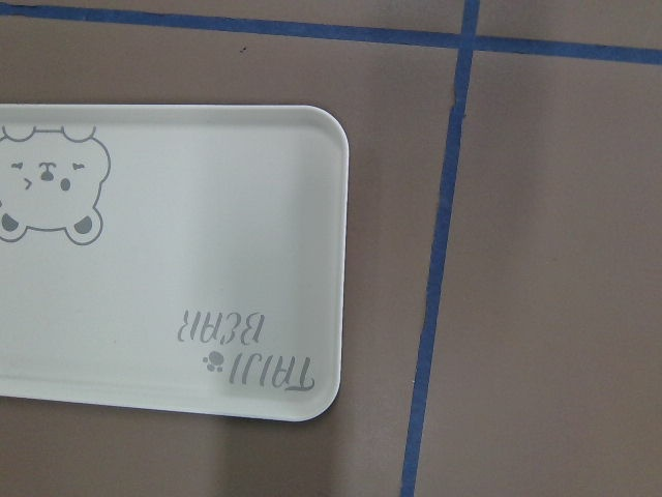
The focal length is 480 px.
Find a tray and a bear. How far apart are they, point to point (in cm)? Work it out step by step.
Tray: at (173, 233), depth ~ 35.8 cm
Bear: at (54, 173), depth ~ 36.8 cm
Gap across the image ~ 10.6 cm
Depth gap = 36.8 - 35.8 = 1.0 cm
Total distance = sqrt(gap across the image**2 + depth gap**2) = sqrt(10.6**2 + 1.0**2) = 10.6 cm
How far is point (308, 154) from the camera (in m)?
0.345
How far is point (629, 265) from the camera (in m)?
0.324
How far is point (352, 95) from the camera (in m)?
0.343
